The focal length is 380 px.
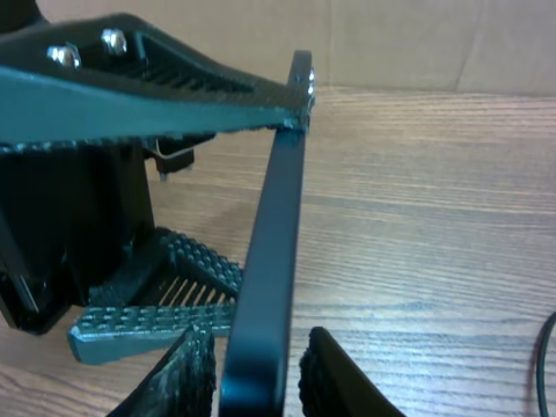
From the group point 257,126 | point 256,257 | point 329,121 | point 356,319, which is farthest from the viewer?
point 329,121

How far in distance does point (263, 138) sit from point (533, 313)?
0.302 metres

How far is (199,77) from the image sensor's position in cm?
10.4

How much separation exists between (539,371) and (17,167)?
1.118 ft

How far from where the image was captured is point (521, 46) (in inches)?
15.12

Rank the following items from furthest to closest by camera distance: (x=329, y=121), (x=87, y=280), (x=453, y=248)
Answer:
(x=329, y=121)
(x=453, y=248)
(x=87, y=280)

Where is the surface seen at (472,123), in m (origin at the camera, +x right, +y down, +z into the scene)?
(0.207, -0.091, 0.407)

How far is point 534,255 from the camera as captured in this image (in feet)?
1.068

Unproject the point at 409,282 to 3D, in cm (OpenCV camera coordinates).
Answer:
(11.2, 6.3, 32.6)

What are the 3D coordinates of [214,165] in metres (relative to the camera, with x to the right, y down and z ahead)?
(-0.071, -0.049, 0.418)

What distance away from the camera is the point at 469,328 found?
11.85 inches

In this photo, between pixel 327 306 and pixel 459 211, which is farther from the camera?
pixel 459 211

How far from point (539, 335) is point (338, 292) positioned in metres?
0.154

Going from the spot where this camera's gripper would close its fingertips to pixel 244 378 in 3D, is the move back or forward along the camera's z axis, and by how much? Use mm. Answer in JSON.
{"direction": "back", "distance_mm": 38}

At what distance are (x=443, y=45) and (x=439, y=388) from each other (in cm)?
33.1

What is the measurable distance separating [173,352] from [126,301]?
0.078m

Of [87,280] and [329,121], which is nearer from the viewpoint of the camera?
[87,280]

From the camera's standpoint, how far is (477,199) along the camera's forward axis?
35.9 cm

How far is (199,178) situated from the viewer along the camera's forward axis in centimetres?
41.1

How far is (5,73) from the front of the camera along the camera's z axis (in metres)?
0.079

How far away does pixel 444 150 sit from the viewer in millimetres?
393

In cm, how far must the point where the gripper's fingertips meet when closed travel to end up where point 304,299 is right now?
23.9

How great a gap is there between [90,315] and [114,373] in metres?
0.215

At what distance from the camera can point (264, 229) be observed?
76mm

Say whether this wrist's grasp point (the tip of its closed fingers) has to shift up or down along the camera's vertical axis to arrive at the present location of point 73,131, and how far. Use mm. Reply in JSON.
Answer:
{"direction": "up", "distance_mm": 53}

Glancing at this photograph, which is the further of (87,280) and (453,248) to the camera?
(453,248)

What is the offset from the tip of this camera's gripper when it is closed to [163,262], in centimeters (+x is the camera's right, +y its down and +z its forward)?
(-4.6, -1.1, 6.8)
